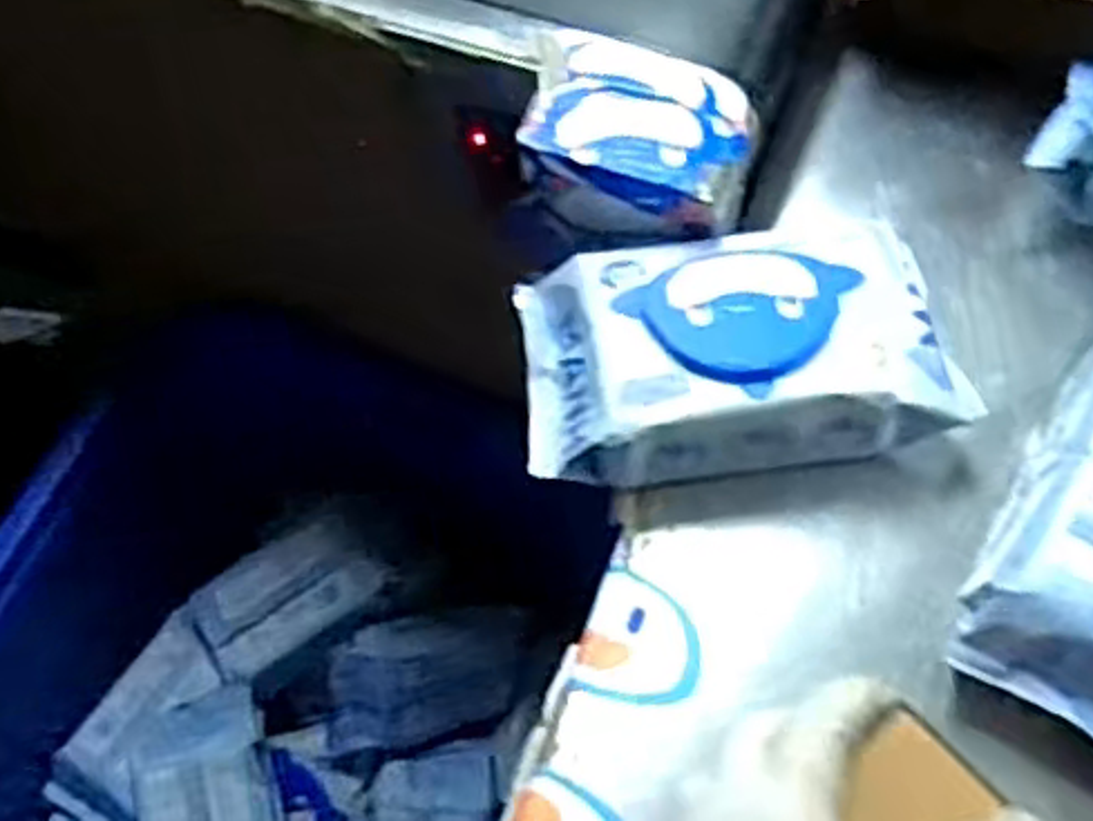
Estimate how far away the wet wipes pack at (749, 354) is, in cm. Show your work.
Endpoints: (529, 446), (979, 392)
Actual span ≈ 23.4 cm
Apparent span = √((979 - 529)² + (446 - 392)²) = 453 px
Focal length ≈ 1270 px
Depth = focal length · actual span / apparent span = 1270 · 23.4 / 453 = 65.6 cm
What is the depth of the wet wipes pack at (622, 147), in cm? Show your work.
Endpoints: (519, 120), (748, 178)
Actual span ≈ 12.3 cm
Apparent span = √((748 - 519)² + (178 - 120)²) = 236 px
Depth = focal length · actual span / apparent span = 1270 · 12.3 / 236 = 66.2 cm
